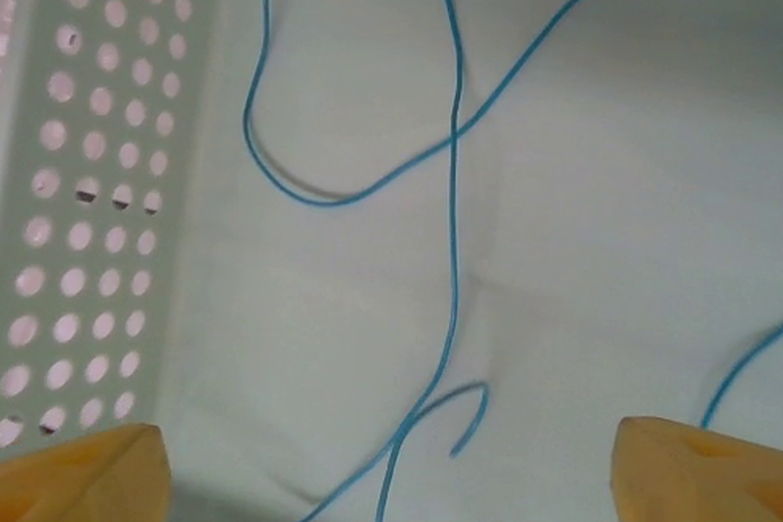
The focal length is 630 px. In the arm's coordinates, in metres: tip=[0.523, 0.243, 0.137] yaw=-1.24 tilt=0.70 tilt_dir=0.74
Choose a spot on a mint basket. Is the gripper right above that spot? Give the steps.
Mint basket: at (89, 155)
Going straight down, the gripper lands at: (499, 386)
Offset right in the picture ≈ -0.118 m
Offset up in the picture ≈ 0.074 m
Picture right, in the arm's axes = (cos(yaw), sin(yaw)) = (cos(-1.24), sin(-1.24)) = (0.325, -0.946)
Picture up, in the arm's axes = (-sin(yaw), cos(yaw)) = (0.946, 0.325)
Move = offset right × picture right + offset up × picture up = -0.118 × (0.325, -0.946) + 0.074 × (0.946, 0.325) = (0.032, 0.136) m
Goal = tip + move = (0.523, 0.243) + (0.032, 0.136) = (0.555, 0.379) m
Distance to move = √(0.032² + 0.136²) = 0.140 m
Lined up (within 0.02 m)? 0.140 ≥ 0.02, so no
